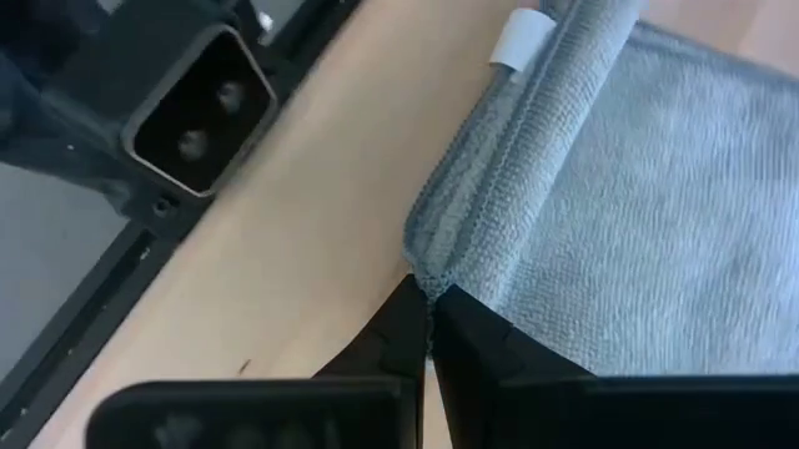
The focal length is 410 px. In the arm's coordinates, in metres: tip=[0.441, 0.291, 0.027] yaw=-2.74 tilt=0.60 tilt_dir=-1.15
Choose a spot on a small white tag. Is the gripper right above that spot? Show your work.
Small white tag: pixel (531, 25)
Going straight down, the gripper lands at: (432, 300)
Error right in the image ≈ 0.035 m
Error up in the image ≈ 0.093 m
Image right, in the arm's axes = (cos(yaw), sin(yaw)) = (cos(-2.74), sin(-2.74)) = (-0.920, -0.391)
Image up, in the arm's axes = (-sin(yaw), cos(yaw)) = (0.391, -0.920)
Move = error right · image right + error up · image up = 0.035 · (-0.920, -0.391) + 0.093 · (0.391, -0.920) = (0.004, -0.099) m
New position = tip + move = (0.441, 0.291) + (0.004, -0.099) = (0.445, 0.192) m
Distance to move = √(0.004² + (-0.099)²) = 0.099 m
Lined up (within 0.02 m)? 0.099 ≥ 0.02, so no
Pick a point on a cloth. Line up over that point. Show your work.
Cloth: pixel (606, 211)
Going straight down, the gripper lands at: (432, 300)
Error right in the image ≈ 0.060 m
Error up in the image ≈ 0.030 m
Image right, in the arm's axes = (cos(yaw), sin(yaw)) = (cos(-2.74), sin(-2.74)) = (-0.920, -0.391)
Image up, in the arm's axes = (-sin(yaw), cos(yaw)) = (0.391, -0.920)
Move = error right · image right + error up · image up = 0.060 · (-0.920, -0.391) + 0.030 · (0.391, -0.920) = (-0.043, -0.051) m
New position = tip + move = (0.441, 0.291) + (-0.043, -0.051) = (0.398, 0.240) m
Distance to move = √((-0.043)² + (-0.051)²) = 0.067 m
Lined up to begin with (within 0.02 m)? 0.067 ≥ 0.02, so no
